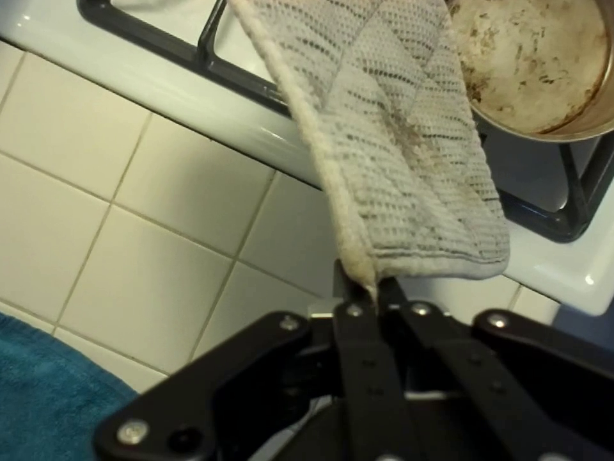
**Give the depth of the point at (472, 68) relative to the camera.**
364mm

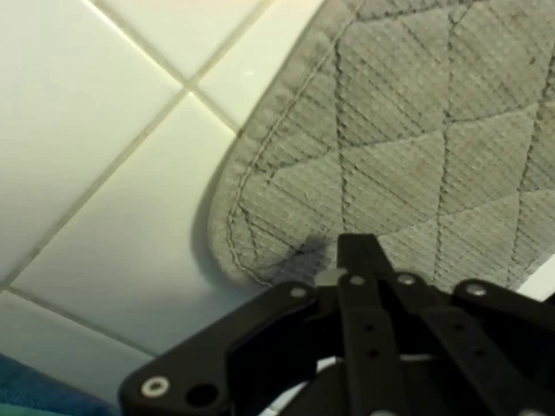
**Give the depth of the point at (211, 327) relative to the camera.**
105mm

